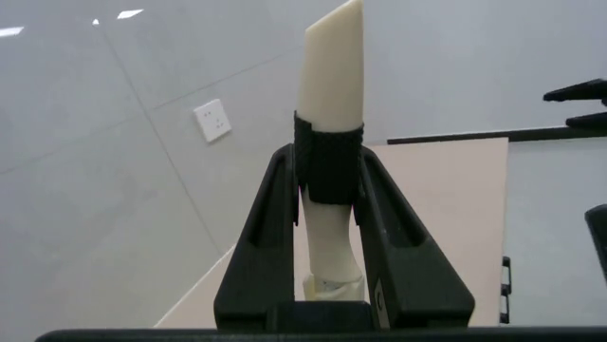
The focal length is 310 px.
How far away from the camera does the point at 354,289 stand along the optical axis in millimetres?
119

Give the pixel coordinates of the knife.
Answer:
(332, 85)
